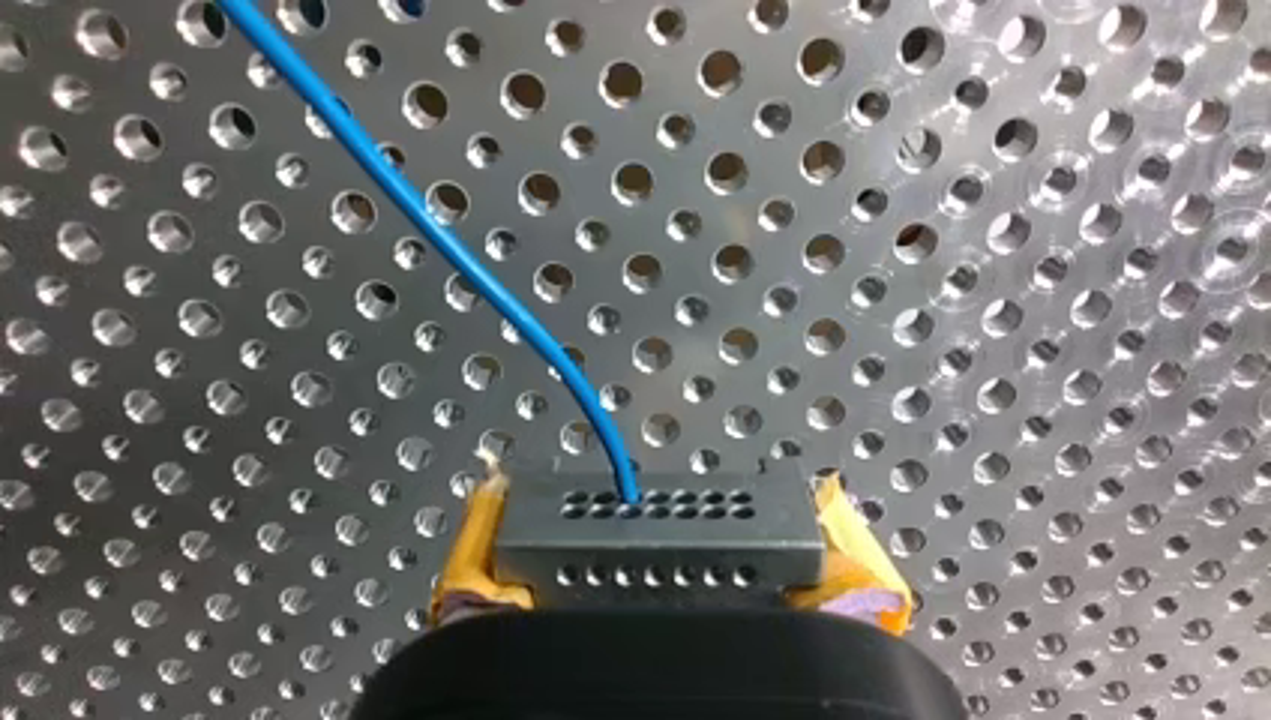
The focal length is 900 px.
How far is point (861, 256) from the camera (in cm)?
20.1
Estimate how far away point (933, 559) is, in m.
0.238
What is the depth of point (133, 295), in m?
0.201
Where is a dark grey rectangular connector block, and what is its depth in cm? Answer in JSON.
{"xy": [717, 544], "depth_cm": 11.2}
